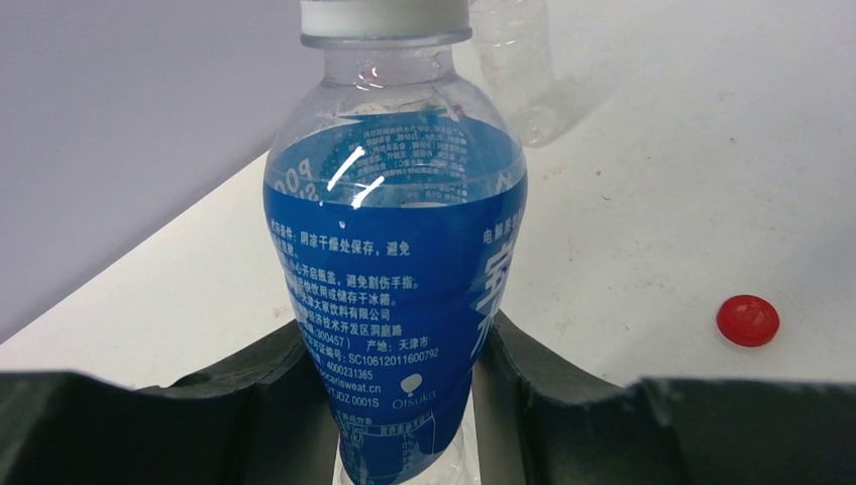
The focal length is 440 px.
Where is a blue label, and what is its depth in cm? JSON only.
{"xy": [397, 270], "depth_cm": 7.4}
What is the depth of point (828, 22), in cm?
38.9
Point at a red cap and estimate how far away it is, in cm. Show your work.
Location: (747, 317)
Edge pixels: (747, 295), (747, 346)
Size in pixels = 346 − 295 = 51 px
Physical size ≈ 3.2 cm
Depth = focal length × physical size / size in pixels = 440 × 3.2 / 51 = 27.6 cm
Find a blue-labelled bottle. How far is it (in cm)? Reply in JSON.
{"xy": [397, 171], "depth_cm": 7.3}
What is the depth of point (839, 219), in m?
0.30
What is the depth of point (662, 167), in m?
0.37
